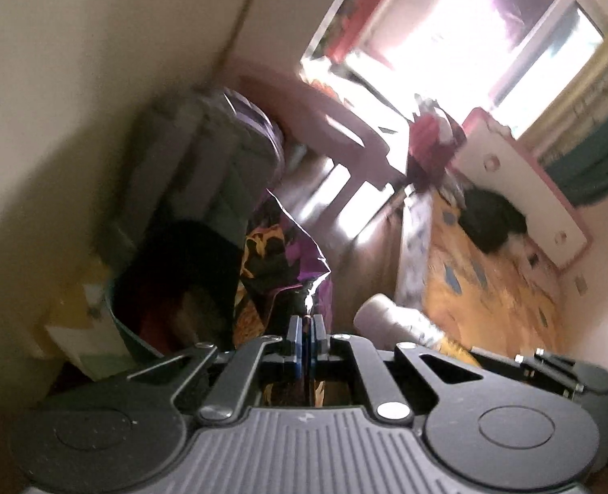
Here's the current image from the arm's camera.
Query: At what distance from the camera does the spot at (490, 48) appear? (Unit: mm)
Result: roughly 1260 millimetres
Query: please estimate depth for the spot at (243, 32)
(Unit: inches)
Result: roughly 23.9 inches
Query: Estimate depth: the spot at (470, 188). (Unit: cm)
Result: roughly 160.9 centimetres
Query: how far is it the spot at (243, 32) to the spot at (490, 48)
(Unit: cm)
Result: roughly 157.3 centimetres
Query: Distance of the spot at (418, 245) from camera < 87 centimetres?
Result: no
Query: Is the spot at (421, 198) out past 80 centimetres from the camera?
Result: yes
